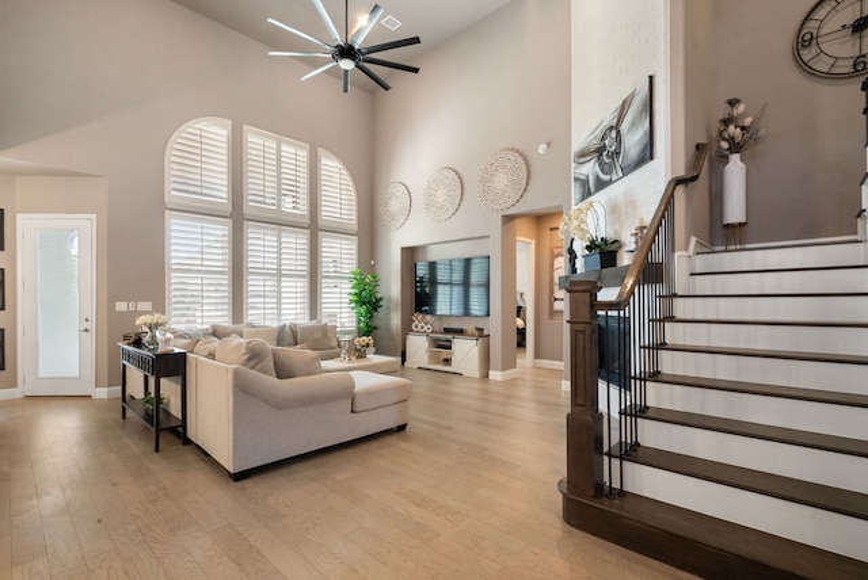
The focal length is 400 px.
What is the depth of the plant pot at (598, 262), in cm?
430.5
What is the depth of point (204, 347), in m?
3.669
